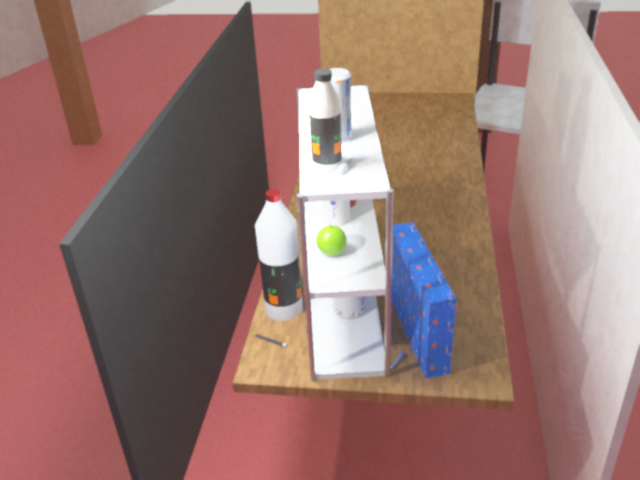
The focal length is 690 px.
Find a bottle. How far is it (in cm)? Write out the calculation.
Pixel: (325, 124)
Edge pixels: (323, 69), (327, 172)
Size in the image = √((327 - 323)² + (172 - 69)²) = 103 px
Real size ≈ 18.1 cm
Depth = focal length × real size / size in the image = 690 × 18.1 / 103 = 121.3 cm
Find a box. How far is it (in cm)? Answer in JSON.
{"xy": [422, 301], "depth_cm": 135.2}
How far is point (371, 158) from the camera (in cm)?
127.7
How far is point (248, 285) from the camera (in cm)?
267.6
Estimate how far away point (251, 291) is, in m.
2.673
